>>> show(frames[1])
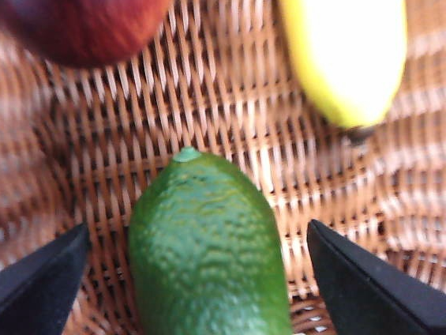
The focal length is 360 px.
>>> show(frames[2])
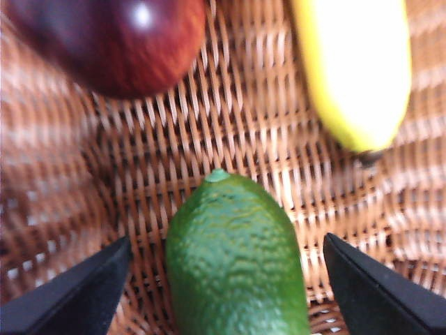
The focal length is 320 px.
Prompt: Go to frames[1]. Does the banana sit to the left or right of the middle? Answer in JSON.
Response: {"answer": "right"}

